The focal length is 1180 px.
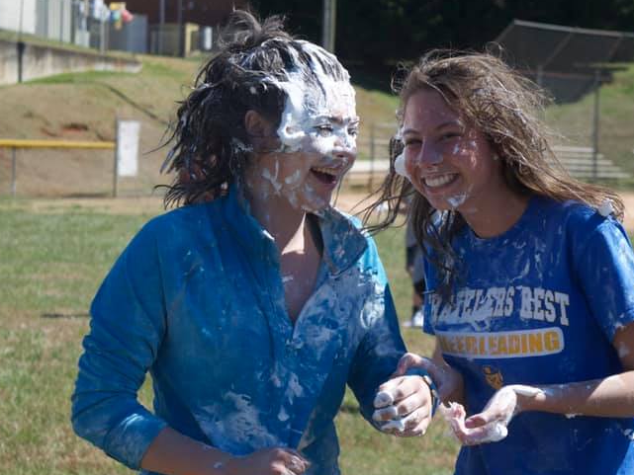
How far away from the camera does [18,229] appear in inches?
662

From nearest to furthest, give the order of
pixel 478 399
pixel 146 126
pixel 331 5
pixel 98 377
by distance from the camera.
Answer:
pixel 98 377
pixel 478 399
pixel 331 5
pixel 146 126

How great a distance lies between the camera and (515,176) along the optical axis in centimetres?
273

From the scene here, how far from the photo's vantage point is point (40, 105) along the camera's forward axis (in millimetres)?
29552

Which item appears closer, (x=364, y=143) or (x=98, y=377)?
(x=98, y=377)

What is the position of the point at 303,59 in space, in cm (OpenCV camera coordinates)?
(-3, -39, 260)

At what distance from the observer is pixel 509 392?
2446 millimetres

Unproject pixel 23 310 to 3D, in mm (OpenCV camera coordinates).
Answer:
(-2572, 640, 10492)

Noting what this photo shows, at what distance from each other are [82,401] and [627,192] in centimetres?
2797

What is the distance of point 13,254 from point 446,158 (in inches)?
479

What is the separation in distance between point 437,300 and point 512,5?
40.8 metres

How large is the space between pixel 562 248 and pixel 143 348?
96cm

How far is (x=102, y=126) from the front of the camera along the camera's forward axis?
29.4m

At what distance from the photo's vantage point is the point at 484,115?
2.69m

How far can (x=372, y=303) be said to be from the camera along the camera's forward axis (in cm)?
260

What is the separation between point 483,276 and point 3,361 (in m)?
6.21

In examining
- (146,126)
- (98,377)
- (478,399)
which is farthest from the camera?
(146,126)

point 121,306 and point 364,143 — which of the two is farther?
point 364,143

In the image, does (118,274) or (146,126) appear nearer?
(118,274)

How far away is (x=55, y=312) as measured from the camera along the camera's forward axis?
10.5 metres

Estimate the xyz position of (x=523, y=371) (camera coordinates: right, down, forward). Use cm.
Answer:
(47, 30, 266)

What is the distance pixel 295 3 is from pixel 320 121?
41.7 m

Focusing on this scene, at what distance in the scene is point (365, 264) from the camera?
2615mm
